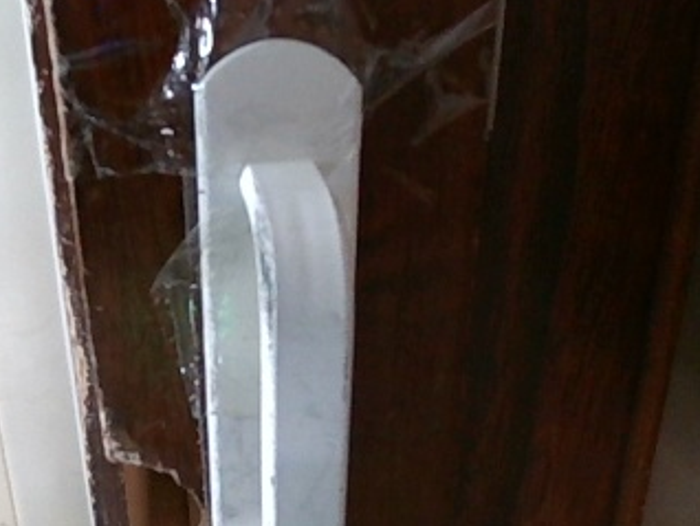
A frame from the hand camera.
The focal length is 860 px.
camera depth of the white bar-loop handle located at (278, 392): 14.1 cm
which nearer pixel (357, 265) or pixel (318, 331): pixel (318, 331)
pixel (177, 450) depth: 18.4 cm
